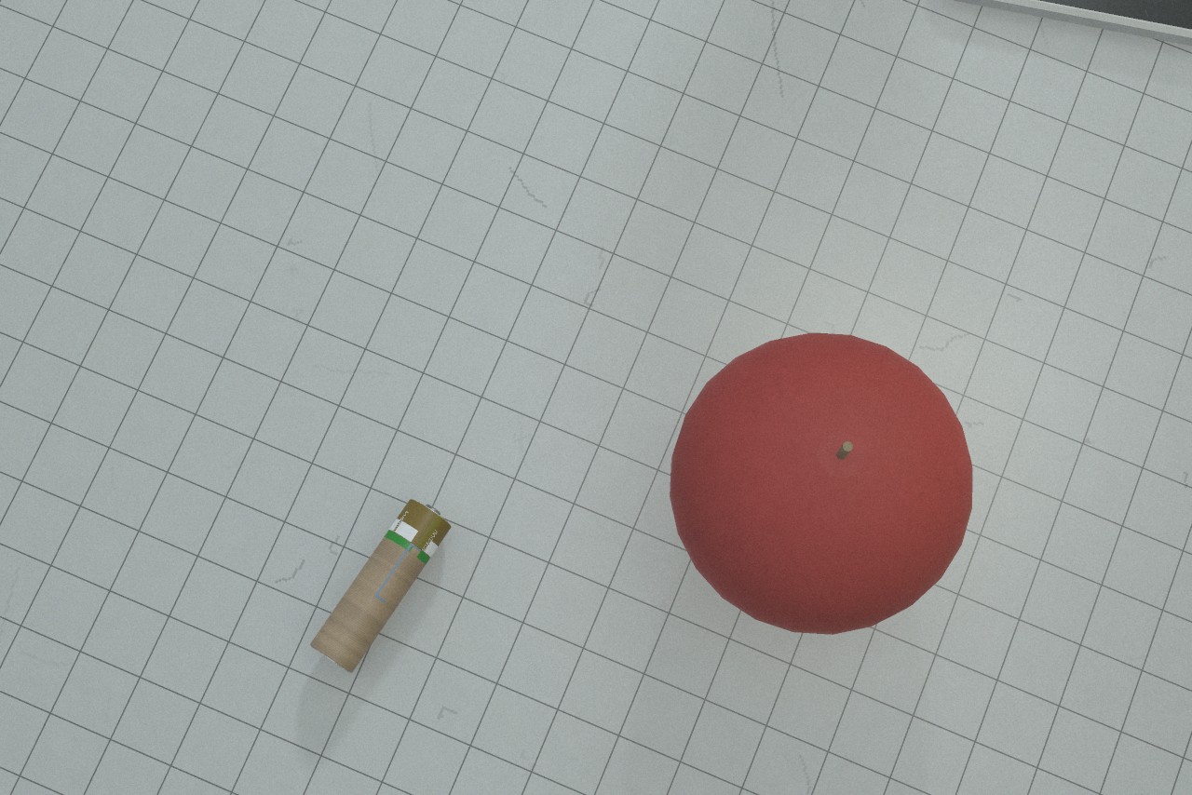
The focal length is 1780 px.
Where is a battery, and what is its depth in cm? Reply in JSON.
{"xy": [381, 585], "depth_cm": 49.5}
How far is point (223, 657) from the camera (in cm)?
50.4
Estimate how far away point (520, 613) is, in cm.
50.8
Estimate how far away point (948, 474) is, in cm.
45.4
